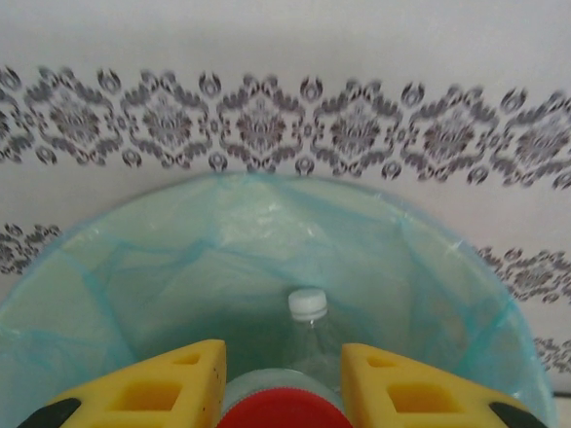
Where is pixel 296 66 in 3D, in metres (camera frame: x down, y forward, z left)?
(-0.083, 0.217, -0.006)

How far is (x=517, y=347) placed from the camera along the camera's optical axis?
0.20 m

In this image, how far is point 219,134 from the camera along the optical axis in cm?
24.9

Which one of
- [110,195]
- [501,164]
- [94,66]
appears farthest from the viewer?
[110,195]

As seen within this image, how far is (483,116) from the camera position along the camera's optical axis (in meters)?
0.23

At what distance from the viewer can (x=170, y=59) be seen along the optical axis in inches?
8.51

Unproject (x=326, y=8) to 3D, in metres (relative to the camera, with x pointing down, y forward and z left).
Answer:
(-0.105, 0.196, -0.021)

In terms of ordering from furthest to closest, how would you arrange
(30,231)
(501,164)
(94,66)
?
1. (30,231)
2. (501,164)
3. (94,66)

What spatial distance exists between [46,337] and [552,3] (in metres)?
0.30

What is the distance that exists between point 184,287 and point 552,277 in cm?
31.2

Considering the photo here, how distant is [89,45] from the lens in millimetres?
211

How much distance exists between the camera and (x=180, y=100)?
9.19 inches

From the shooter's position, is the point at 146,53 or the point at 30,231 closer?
the point at 146,53

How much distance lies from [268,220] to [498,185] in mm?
163

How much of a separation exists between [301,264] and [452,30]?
183 mm

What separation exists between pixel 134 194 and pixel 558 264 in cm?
35.0

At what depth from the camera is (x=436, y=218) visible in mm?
292

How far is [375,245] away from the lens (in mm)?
268

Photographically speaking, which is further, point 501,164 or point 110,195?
point 110,195

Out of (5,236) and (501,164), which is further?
(5,236)

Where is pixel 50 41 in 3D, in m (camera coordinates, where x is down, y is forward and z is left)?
(-0.096, 0.210, 0.130)

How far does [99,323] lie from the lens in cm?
21.4

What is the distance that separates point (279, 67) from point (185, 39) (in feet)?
0.17
